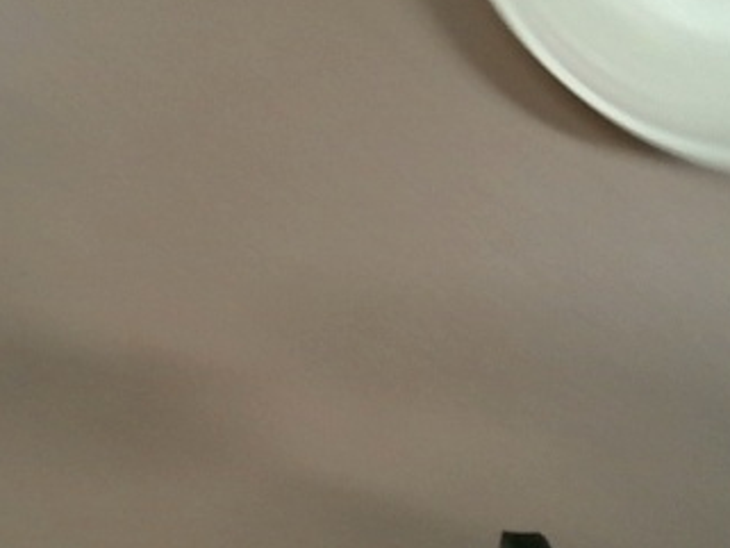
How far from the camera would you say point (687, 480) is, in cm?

28 cm

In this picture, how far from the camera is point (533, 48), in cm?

24 cm

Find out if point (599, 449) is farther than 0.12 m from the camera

Yes

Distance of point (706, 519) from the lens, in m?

0.29 m

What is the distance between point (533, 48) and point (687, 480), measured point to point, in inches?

6 in

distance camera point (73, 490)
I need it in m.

0.26 m

